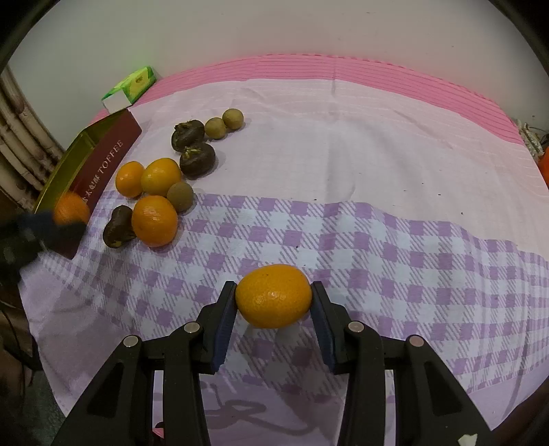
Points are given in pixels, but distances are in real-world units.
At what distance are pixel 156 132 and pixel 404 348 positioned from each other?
350 mm

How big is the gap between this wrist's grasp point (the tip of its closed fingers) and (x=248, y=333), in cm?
3.4

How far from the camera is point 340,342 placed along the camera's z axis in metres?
0.07

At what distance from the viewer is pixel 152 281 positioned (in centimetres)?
14.9

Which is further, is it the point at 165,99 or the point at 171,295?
the point at 165,99

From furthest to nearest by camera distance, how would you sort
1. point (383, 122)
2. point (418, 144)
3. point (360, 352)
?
point (383, 122) > point (418, 144) > point (360, 352)

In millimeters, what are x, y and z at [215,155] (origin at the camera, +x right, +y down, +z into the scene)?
(-59, -80, 203)

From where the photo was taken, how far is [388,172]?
6.52 inches

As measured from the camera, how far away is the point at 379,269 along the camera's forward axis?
12.7cm

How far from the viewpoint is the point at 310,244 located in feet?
0.48

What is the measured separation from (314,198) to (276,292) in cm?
9.2

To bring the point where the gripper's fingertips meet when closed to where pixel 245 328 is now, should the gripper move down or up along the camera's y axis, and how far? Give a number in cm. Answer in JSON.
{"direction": "down", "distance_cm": 2.5}

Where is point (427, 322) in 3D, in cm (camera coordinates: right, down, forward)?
(10.7, 6.2, 10.8)

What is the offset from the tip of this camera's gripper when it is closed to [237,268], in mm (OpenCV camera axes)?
(-27, -12, 17)

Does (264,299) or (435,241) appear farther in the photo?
(435,241)

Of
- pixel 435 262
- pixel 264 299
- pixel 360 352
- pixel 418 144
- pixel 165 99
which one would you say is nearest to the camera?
pixel 360 352

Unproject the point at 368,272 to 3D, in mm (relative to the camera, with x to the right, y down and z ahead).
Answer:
(60, 25, 123)

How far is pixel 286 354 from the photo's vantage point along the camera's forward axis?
116 mm

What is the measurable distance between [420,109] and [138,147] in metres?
0.41

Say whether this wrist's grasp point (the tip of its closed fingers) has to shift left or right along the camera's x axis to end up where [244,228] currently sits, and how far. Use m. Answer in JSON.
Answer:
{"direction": "left", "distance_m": 0.023}

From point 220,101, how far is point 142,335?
30.5 cm

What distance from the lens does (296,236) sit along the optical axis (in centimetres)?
15.1

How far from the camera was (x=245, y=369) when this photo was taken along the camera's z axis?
115 mm

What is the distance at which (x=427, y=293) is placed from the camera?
0.12m

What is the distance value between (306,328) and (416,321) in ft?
0.25

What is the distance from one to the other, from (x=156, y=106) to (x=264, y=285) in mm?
401
